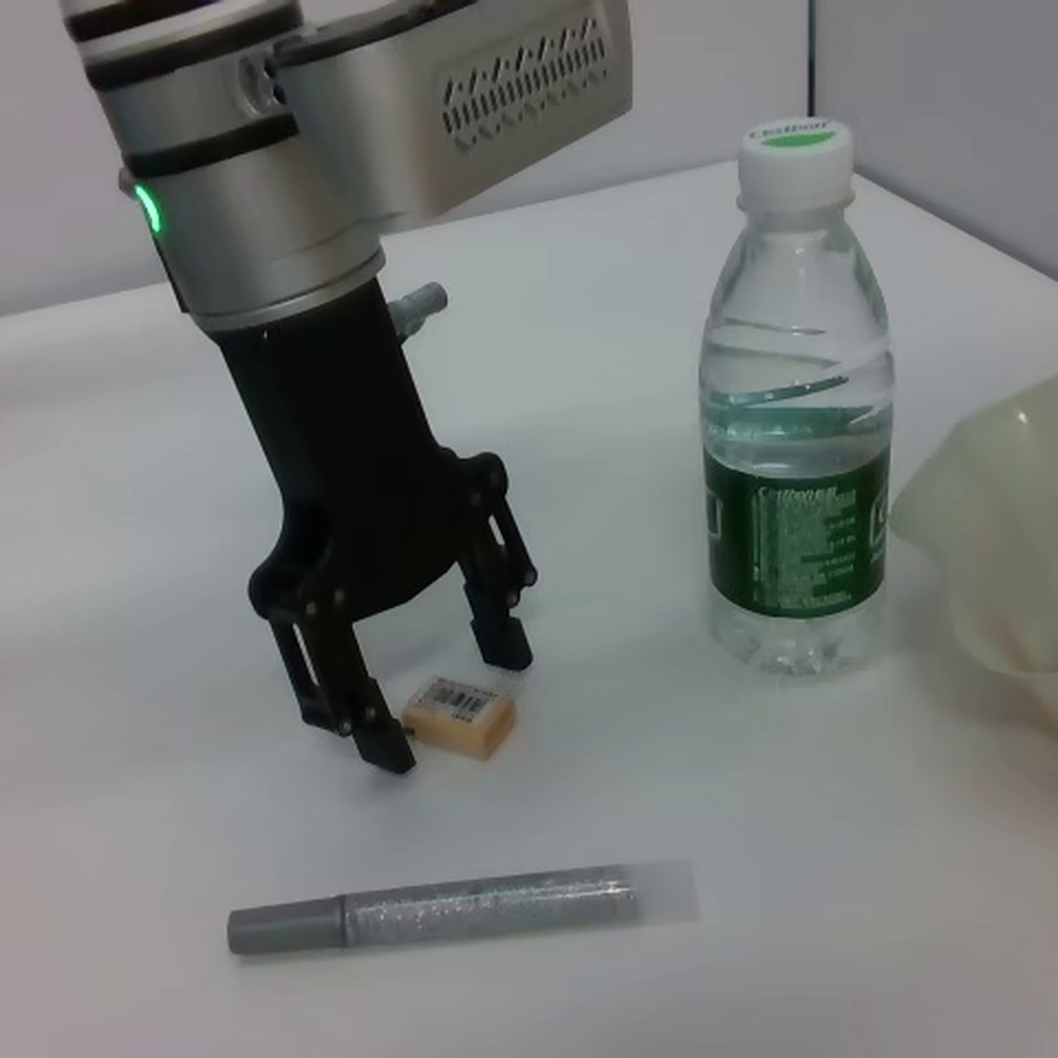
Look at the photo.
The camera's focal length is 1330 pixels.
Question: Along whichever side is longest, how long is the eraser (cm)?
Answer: 3.6 centimeters.

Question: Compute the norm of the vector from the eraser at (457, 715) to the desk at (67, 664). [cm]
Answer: Straight line: 16.3 centimeters.

